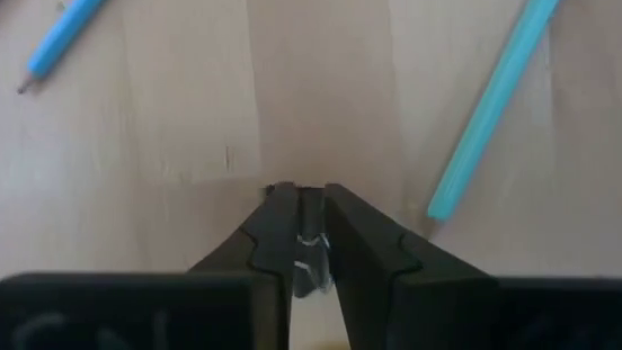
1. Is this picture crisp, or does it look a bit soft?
It looks soft and blurry, with little fine detail visible.
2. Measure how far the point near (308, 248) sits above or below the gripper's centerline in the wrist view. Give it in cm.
1.8 down
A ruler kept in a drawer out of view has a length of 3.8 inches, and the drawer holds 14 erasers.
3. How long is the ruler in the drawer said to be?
3.8 inches
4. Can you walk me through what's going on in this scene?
A dark gripper reaches in from the bottom over a pale wooden surface, with a small dark, shiny object near the tips of its jaws. A blue pencil lies at the upper left, and a long teal stick-like object slants down from the top on the right.
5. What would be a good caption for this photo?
A dark gripper reaches over a pale wooden surface with colorful stick-shaped items lying around.
